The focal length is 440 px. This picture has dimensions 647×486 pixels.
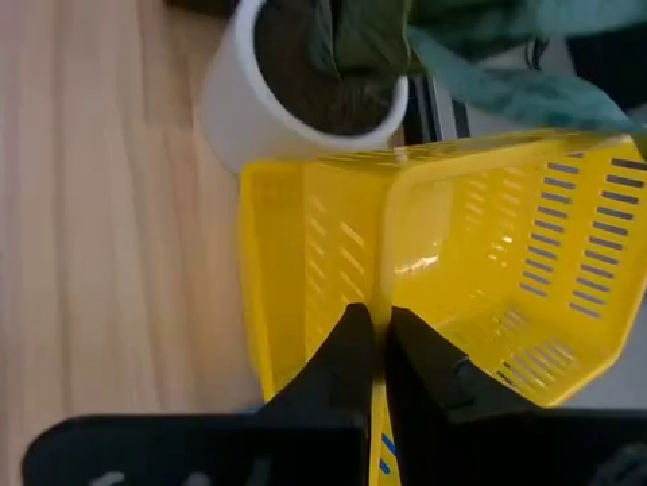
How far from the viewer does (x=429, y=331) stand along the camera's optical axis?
0.290 ft

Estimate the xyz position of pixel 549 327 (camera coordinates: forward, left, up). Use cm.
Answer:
(21.1, -11.1, -4.2)

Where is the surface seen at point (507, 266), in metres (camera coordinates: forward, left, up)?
(0.220, -0.094, -0.012)

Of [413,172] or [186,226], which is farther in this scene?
[186,226]

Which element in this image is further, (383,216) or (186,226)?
(186,226)

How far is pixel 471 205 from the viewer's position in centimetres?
20.7

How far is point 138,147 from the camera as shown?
23.3 cm

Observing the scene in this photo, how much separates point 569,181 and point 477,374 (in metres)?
0.164

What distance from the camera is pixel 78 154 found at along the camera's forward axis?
0.717ft

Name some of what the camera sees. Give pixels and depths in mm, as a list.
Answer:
- white pot (299,88): 205 mm
- yellow wall (449,270): 214 mm

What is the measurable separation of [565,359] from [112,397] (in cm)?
21.1

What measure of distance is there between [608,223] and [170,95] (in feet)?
0.759

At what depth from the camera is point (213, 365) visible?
233 millimetres

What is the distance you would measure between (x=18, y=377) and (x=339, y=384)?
18.9 centimetres

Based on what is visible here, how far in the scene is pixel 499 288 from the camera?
222 mm

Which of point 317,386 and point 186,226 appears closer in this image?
point 317,386

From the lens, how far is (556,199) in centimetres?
20.3

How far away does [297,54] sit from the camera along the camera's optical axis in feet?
0.677
